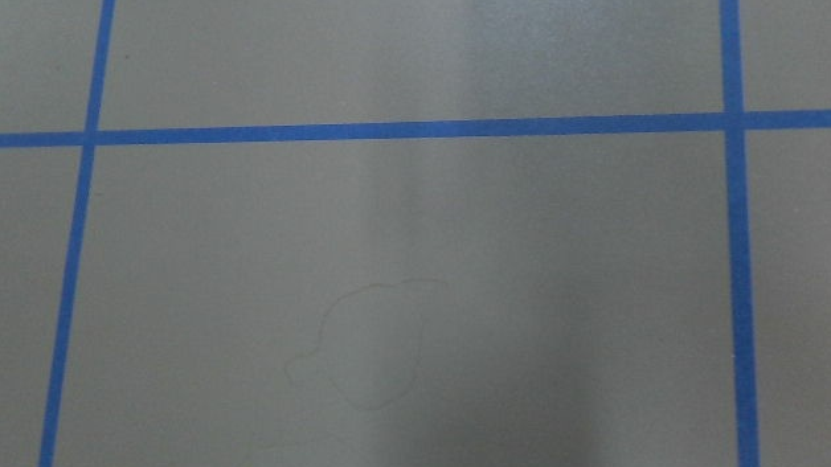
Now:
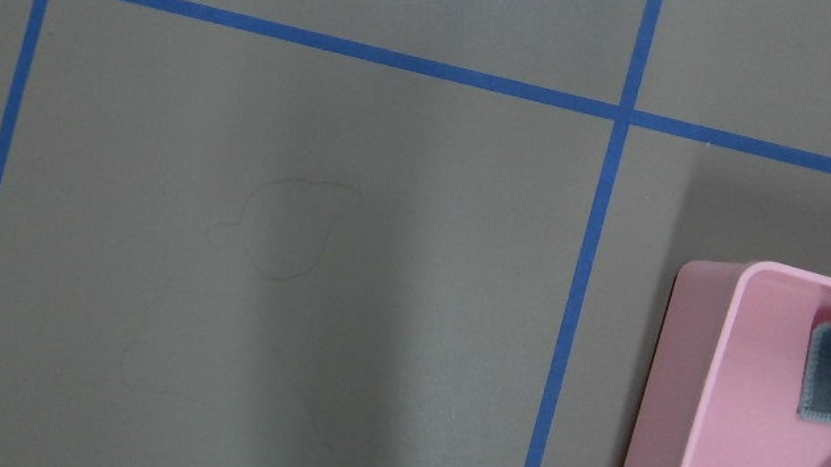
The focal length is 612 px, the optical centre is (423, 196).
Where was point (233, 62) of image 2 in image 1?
[283, 176]
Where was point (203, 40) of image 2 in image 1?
[248, 161]
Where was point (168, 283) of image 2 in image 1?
[254, 438]
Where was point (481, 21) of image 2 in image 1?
[536, 65]
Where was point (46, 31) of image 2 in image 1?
[96, 192]
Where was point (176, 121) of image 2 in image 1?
[235, 252]
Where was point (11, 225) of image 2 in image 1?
[82, 406]
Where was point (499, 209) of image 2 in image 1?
[616, 267]
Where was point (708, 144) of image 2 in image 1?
out of view
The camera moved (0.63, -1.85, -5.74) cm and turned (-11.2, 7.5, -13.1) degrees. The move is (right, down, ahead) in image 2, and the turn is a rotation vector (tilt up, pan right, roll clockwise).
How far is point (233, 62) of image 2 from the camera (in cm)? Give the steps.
In image 1: (283, 176)
Lens distortion: small
With the camera's turn undone = (283, 176) rotated by (11.2, -7.5, 13.1) degrees = (213, 8)
Shift in y = 8 - 62 = -54 px
Pixels from centre = 8 - 196 = -188 px
Depth = (focal length × move down - pixels from centre × move ahead) / shift = (612 × (-1.85) - (-188) × (-5.74)) / (-54) = (-1132.2 - 1079.12) / (-54) = -2211.32 / (-54) = 41.0 cm
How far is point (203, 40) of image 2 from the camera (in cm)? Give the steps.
In image 1: (248, 161)
Lens distortion: small
With the camera's turn undone = (248, 161) rotated by (11.2, -7.5, 13.1) degrees = (177, -18)
Shift in y = -18 - 40 = -58 px
Pixels from centre = -18 - 196 = -214 px
Depth = (focal length × move down - pixels from centre × move ahead) / shift = (612 × (-1.85) - (-214) × (-5.74)) / (-58) = (-1132.2 - 1228.36) / (-58) = -2360.56 / (-58) = 40.7 cm
